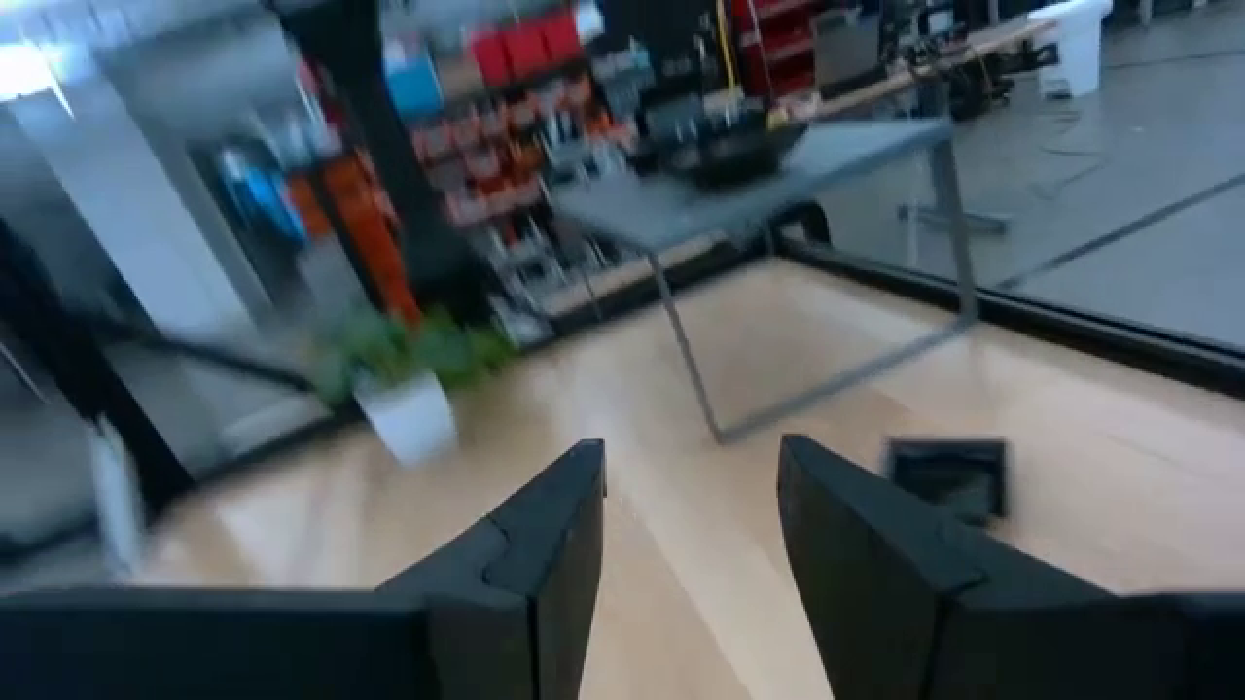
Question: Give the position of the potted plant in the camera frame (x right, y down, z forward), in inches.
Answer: [-8.0, 0.3, 21.6]

